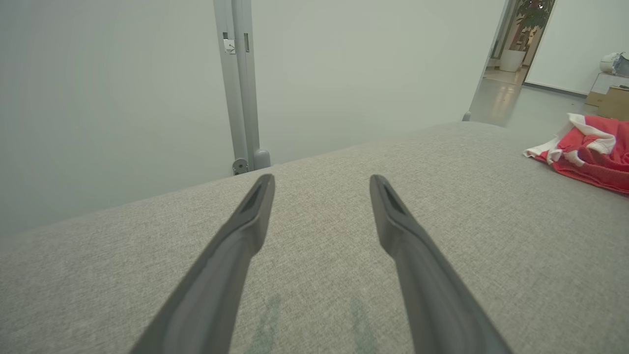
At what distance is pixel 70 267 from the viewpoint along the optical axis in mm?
151

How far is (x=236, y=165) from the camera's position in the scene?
56.9 centimetres

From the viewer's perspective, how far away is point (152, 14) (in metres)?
0.373

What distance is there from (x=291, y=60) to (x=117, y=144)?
1.265 feet

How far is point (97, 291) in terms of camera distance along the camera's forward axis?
137 millimetres

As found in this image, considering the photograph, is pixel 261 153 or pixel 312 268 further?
pixel 261 153

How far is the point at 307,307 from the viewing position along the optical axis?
0.440 ft

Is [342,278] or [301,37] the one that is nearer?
[342,278]

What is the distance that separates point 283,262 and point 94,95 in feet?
1.459

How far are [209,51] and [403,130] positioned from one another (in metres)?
0.681

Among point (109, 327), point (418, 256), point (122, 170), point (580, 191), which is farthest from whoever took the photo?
point (122, 170)

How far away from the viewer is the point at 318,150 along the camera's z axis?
27.69 inches

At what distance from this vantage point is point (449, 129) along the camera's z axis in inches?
17.99

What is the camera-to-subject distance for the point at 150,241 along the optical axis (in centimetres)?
17.5

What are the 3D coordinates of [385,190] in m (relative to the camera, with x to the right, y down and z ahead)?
(0.029, 0.009, 0.096)

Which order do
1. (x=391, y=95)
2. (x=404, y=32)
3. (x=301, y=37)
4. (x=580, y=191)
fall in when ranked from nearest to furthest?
(x=580, y=191) < (x=301, y=37) < (x=404, y=32) < (x=391, y=95)

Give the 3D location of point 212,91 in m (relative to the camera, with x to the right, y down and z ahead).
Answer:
(-0.204, -0.156, 0.474)

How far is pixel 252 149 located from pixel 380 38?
452mm

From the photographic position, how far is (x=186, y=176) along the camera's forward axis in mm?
519

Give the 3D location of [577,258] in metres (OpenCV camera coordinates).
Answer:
(0.204, 0.070, 0.175)

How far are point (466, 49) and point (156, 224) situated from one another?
3.503 ft

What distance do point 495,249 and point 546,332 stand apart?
6.1 cm

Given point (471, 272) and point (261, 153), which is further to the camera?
point (261, 153)
